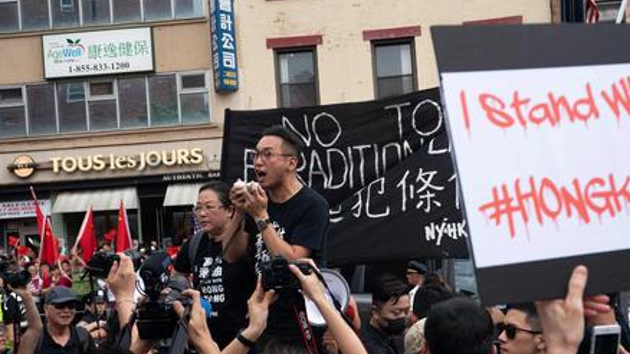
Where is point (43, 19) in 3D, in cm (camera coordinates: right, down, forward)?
(-687, -399, 2631)

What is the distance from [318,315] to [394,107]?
162 inches

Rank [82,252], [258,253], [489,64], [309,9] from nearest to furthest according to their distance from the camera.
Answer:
[489,64], [258,253], [82,252], [309,9]

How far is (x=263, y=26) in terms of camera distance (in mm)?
25189

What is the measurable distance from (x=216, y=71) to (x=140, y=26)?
2.42 meters

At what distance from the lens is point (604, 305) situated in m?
2.72

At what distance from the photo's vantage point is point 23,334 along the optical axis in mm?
6892

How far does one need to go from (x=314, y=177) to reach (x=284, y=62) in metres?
17.4

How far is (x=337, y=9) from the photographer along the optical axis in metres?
25.0

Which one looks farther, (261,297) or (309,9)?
(309,9)

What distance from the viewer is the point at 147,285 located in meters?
3.88

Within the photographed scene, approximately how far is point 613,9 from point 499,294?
24.9 m

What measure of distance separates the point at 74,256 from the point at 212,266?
3839mm

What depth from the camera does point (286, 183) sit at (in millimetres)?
5193

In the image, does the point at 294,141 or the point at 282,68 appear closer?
the point at 294,141

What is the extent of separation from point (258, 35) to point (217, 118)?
2267 millimetres

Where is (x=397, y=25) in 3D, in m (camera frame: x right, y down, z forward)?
(1.99, -3.65, 24.76)

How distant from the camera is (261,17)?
82.7 feet

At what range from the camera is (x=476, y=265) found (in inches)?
96.6

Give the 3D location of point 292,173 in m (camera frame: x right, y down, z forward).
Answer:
(-0.11, -0.02, 5.23)

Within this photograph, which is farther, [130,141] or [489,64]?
[130,141]

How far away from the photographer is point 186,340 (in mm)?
3615

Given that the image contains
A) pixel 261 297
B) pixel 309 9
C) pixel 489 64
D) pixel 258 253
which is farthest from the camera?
pixel 309 9
